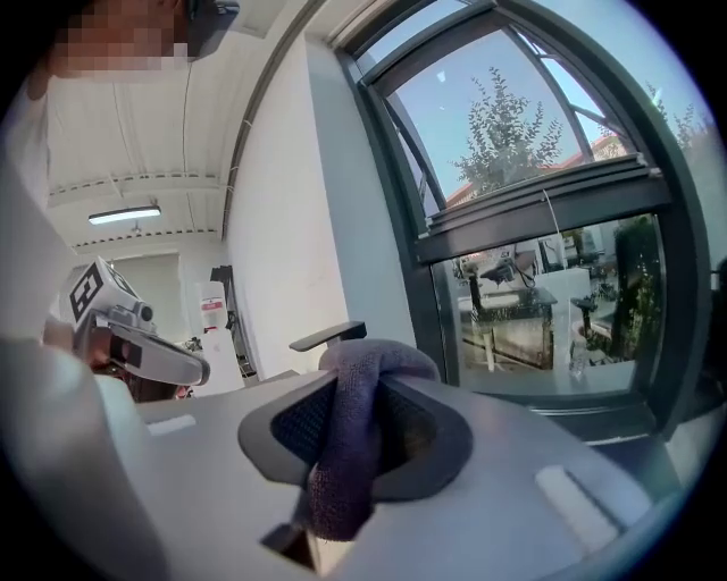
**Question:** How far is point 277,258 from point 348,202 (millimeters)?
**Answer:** 387 millimetres

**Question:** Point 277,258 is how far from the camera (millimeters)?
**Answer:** 625 millimetres

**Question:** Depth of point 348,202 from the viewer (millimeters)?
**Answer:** 386 millimetres

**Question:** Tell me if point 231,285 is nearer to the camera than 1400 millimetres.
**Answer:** No

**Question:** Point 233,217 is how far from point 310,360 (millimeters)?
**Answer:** 2464 millimetres

